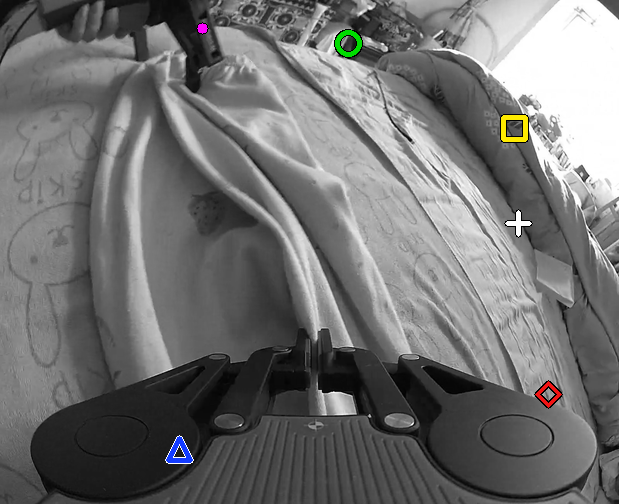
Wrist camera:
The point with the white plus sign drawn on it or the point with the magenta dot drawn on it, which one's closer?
point with the magenta dot drawn on it
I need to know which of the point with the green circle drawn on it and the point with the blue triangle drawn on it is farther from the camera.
point with the green circle drawn on it
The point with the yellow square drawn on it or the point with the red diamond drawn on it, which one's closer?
point with the red diamond drawn on it
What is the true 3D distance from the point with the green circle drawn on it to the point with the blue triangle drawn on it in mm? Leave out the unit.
2012
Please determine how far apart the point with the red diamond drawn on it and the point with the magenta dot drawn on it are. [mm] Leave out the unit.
900
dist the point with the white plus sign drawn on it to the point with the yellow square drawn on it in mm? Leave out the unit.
295
